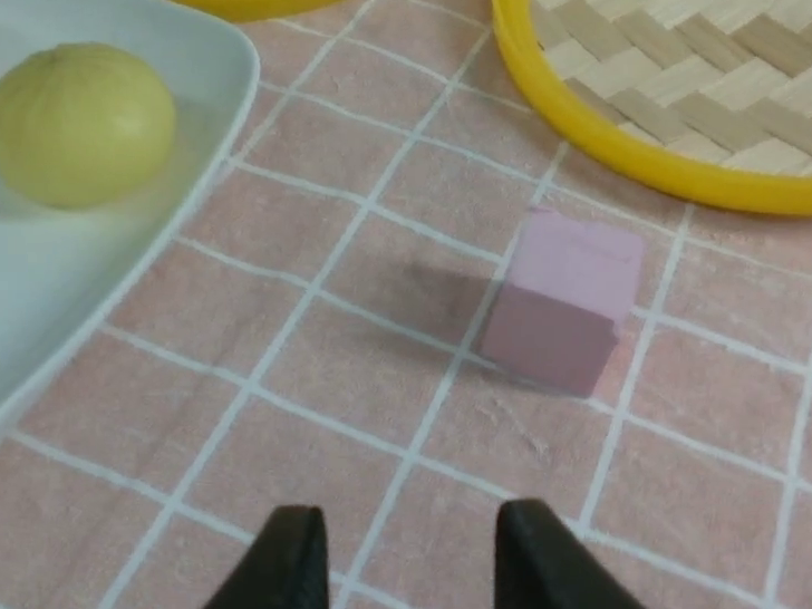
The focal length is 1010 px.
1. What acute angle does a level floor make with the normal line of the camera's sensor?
48°
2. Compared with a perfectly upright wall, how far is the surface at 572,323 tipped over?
3°
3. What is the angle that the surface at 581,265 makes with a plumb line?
89°
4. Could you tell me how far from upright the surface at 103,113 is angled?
49°
